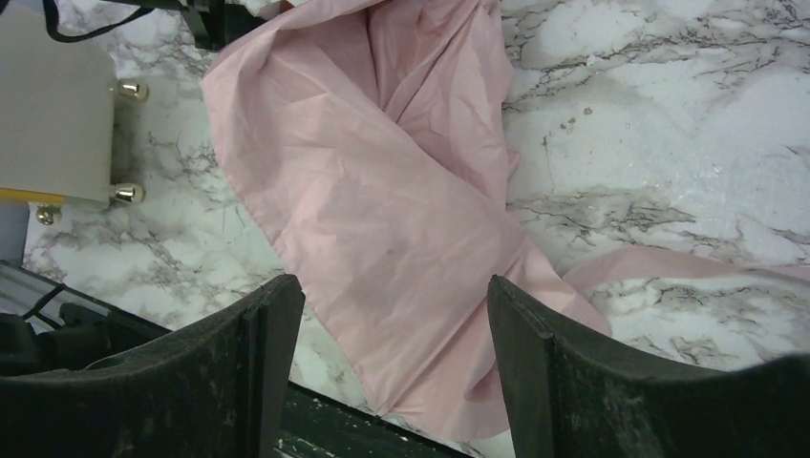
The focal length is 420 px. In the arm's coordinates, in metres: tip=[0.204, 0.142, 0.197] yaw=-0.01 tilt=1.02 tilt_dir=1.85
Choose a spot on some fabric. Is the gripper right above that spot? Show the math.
Fabric: at (386, 245)
Where the gripper would land: (467, 276)
Offset right in the image ~ -0.037 m
Offset up in the image ~ 0.017 m
Image right, in the arm's axes = (cos(yaw), sin(yaw)) = (cos(-0.01), sin(-0.01)) = (1.000, -0.010)
Image up, in the arm's axes = (-sin(yaw), cos(yaw)) = (0.010, 1.000)
Move = offset right * image right + offset up * image up = -0.037 * (1.000, -0.010) + 0.017 * (0.010, 1.000) = (-0.037, 0.017) m
Target = tip + move = (0.204, 0.142) + (-0.037, 0.017) = (0.167, 0.159) m
Length of the move = sqrt((-0.037)**2 + 0.017**2) = 0.041 m
Lined up (within 0.02 m)? 0.041 >= 0.02, so no
